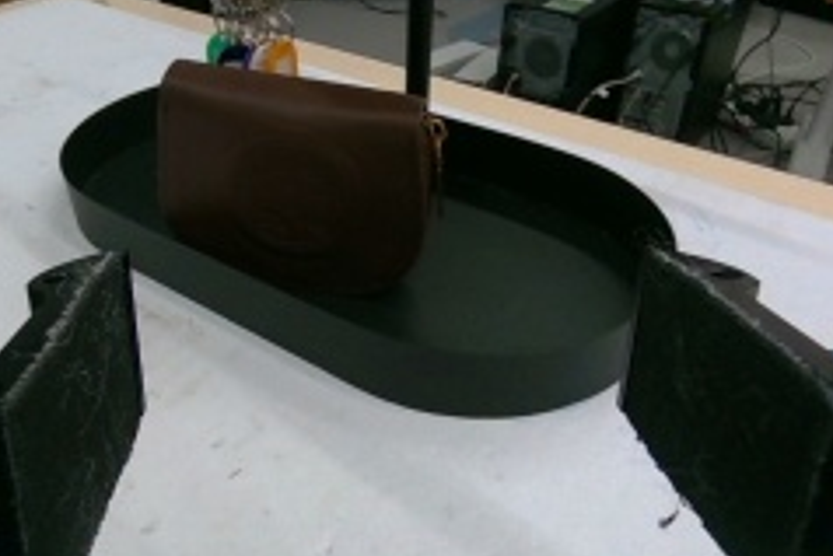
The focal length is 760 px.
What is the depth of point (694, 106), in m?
1.627
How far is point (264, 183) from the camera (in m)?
0.287
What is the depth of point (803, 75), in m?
1.987
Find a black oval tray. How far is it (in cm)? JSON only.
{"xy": [495, 333], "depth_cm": 29.5}
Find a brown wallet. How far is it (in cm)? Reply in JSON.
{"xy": [299, 159], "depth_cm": 27.7}
